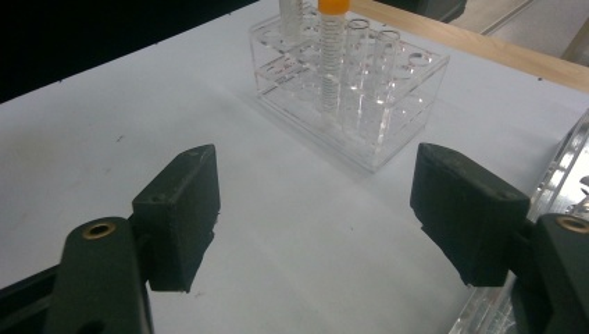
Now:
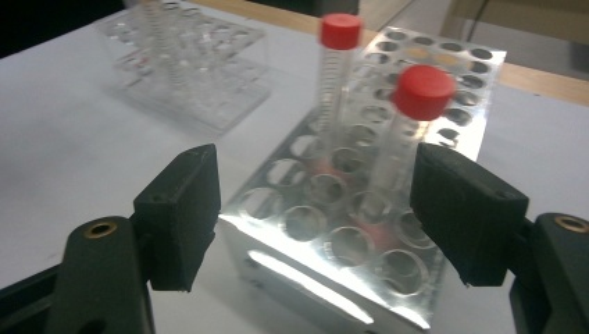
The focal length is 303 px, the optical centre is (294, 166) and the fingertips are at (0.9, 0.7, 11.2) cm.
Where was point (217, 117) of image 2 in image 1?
[370, 151]
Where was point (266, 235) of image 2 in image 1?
out of view
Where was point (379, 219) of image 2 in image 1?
out of view
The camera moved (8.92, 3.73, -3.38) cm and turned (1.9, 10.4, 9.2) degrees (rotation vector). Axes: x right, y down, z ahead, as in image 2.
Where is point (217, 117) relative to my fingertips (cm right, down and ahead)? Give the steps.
In image 1: (370, 151)
Lens distortion: small
With the camera's turn undone = (370, 151) rotated by (-1.9, -10.4, -9.2) degrees = (311, 154)
Disparity in x = 311 - 217 = 94 px
Pixels from centre = 311 - 294 = 17 px
Depth = (focal length * move right - pixels from centre * move ahead) / disparity = (303 * 8.92 - 17 * (-3.38)) / 94 = (2702.76 - (-57.46)) / 94 = 2760.22 / 94 = 29.4 cm
Right of the camera = (x - centre x) * depth / focal length = (217 - 294) * 29.4 / 303 = -7.5 cm
Down from the camera = (y - centre y) * depth / focal length = (117 - 166) * 29.4 / 303 = -4.8 cm
Offset = (right, down, depth) - fingertips = (-7.5, -4.8, 29.4) - (0.9, 0.7, 11.2) = (-8.4, -5.5, 18.2) cm
Is that point where the fingertips would close? no
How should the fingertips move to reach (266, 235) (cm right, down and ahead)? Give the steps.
In image 1: out of view, so can't triangulate
Depth ~ 13.9 cm
Right of the camera = (x - centre x) * depth / focal length = (266 - 294) * 13.9 / 303 = -1.3 cm
Down from the camera = (y - centre y) * depth / focal length = (235 - 166) * 13.9 / 303 = 3.2 cm
Offset = (right, down, depth) - fingertips = (-1.3, 3.2, 13.9) - (0.9, 0.7, 11.2) = (-2.2, 2.5, 2.7) cm
Is that point where the fingertips would close? no
